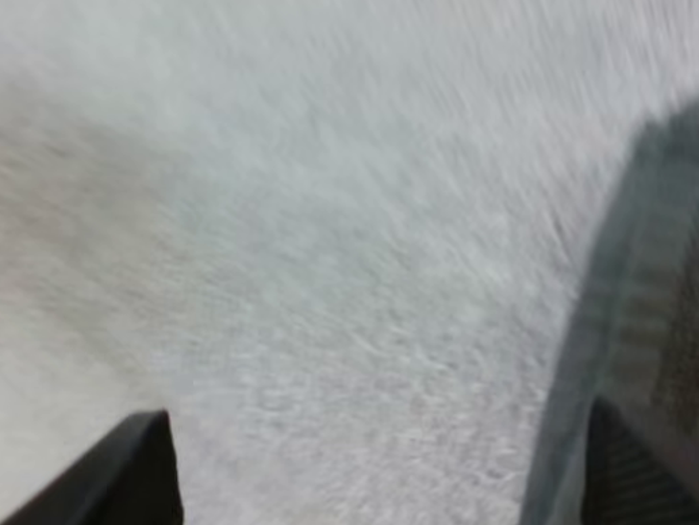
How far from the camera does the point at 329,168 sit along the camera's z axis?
32.0cm

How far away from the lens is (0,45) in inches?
18.60

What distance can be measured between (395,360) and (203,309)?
3.95 inches

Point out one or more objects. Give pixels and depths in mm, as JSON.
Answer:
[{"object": "folded towel", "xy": [687, 278], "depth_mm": 238}]

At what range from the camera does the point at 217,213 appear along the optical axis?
0.35 metres

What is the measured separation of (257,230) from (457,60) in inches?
4.21

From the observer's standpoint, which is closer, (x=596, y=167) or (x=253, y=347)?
(x=596, y=167)

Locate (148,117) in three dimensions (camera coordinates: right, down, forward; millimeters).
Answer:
(-95, -68, 388)

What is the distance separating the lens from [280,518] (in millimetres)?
316

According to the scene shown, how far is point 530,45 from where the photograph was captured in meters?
0.27

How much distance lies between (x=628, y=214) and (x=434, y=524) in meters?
0.12

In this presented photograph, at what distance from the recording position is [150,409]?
365 mm

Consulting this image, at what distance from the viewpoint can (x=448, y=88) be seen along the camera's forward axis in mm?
291

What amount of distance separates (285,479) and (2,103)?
0.936 ft

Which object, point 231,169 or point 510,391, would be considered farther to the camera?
point 231,169

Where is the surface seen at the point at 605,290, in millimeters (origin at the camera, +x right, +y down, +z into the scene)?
(77, 8, 251)

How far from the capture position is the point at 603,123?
0.26 m

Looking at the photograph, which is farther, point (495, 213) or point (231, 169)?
point (231, 169)
